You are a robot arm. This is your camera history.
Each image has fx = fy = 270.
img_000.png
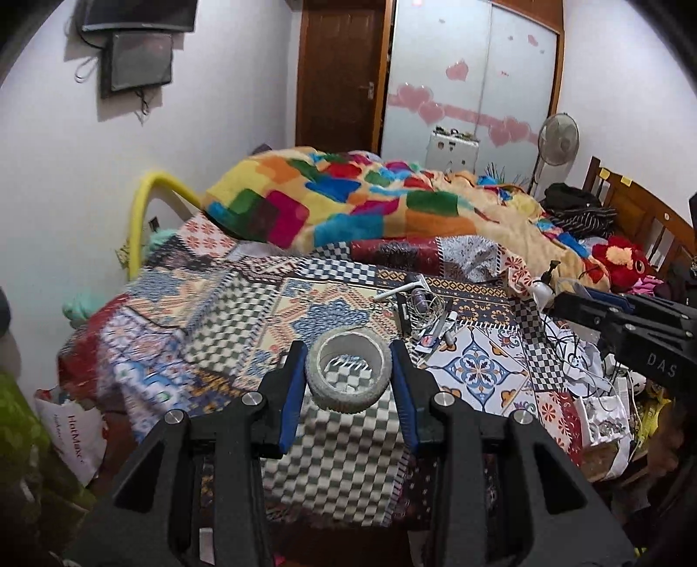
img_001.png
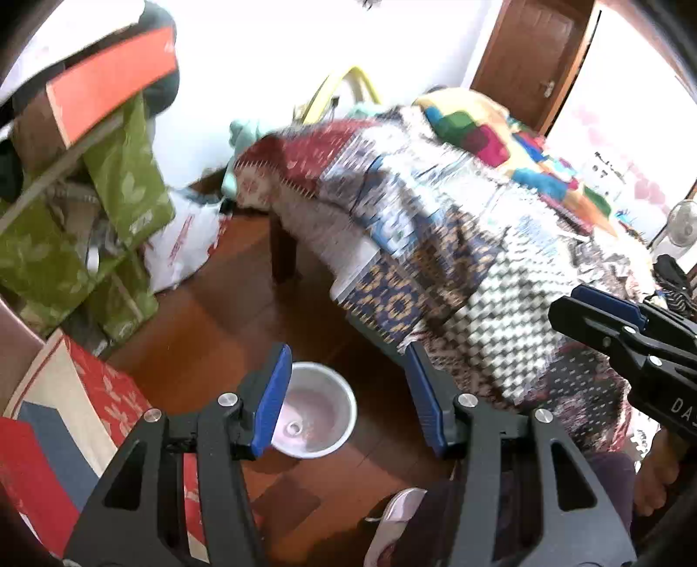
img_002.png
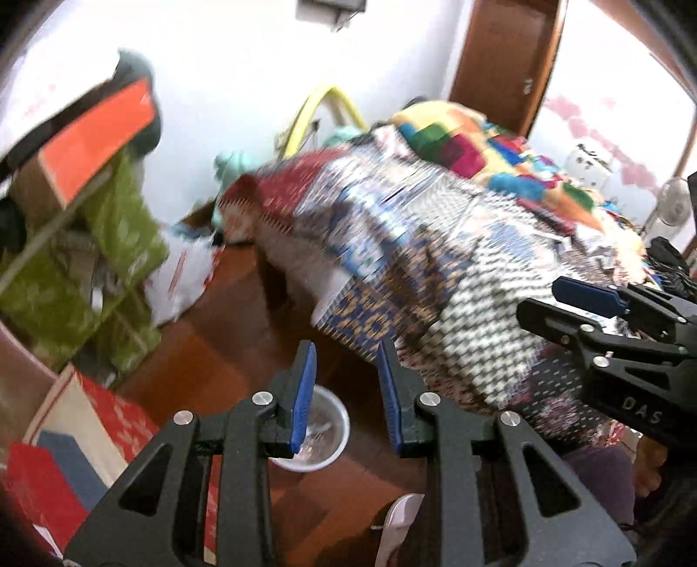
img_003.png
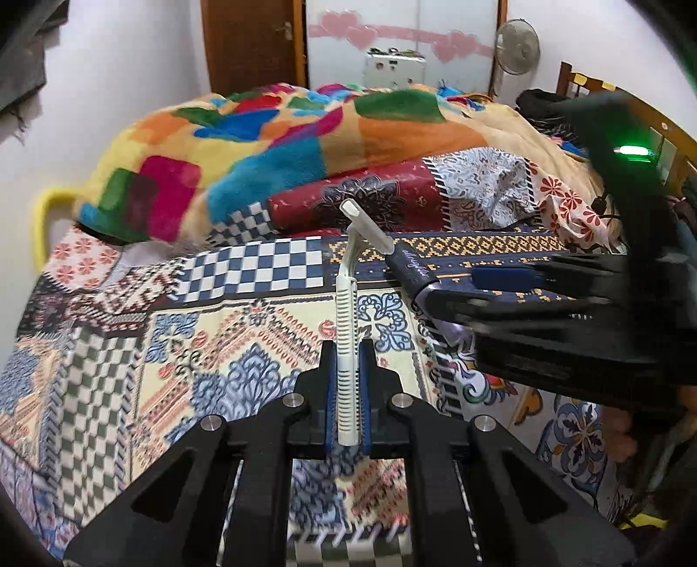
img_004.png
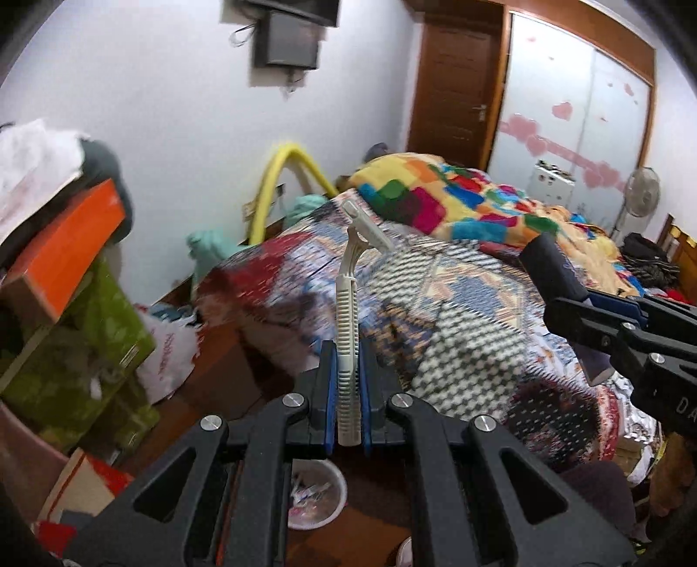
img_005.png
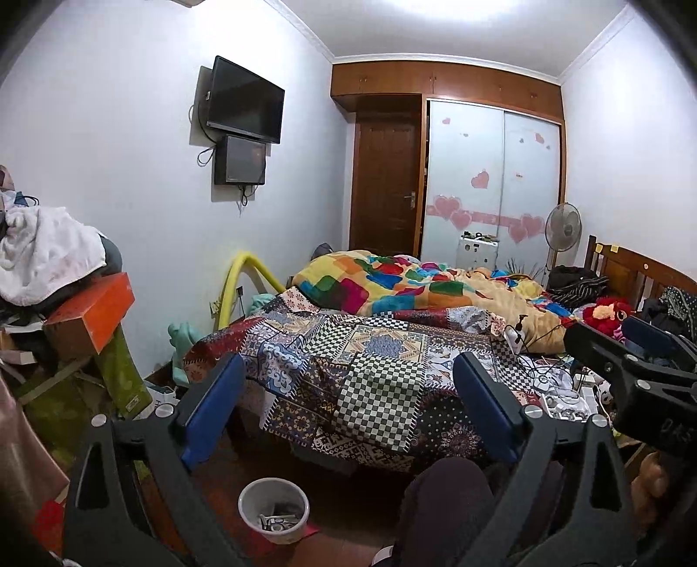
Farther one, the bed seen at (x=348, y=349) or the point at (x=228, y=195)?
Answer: the point at (x=228, y=195)
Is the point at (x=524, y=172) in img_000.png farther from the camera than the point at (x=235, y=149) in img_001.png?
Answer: yes
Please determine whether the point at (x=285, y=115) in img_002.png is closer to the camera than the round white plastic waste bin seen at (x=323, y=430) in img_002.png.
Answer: no
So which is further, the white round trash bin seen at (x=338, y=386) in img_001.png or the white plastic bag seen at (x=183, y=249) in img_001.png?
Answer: the white plastic bag
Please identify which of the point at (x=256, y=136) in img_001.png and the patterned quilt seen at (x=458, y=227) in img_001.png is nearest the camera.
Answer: the patterned quilt seen at (x=458, y=227) in img_001.png
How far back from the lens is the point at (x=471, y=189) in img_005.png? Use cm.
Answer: 230 cm
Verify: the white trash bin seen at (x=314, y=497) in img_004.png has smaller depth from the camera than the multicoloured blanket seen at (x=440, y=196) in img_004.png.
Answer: yes
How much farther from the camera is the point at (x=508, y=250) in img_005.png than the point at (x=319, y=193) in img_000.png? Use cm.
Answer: 158 cm
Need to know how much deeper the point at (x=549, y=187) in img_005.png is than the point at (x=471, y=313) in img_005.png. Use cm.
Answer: 109 cm
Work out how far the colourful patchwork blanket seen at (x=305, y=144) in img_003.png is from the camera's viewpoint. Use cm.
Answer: 30 cm
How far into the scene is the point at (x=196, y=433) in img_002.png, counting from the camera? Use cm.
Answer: 6 cm
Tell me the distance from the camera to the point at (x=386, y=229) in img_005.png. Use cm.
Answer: 328 cm
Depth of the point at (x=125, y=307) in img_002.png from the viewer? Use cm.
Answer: 52 cm
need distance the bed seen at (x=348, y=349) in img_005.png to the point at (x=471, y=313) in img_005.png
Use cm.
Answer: 50 cm
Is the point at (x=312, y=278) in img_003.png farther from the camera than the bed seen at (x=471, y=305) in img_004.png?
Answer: no
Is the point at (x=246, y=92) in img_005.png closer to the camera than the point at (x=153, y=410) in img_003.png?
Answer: no
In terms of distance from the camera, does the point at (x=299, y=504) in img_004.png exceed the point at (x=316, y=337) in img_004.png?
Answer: yes
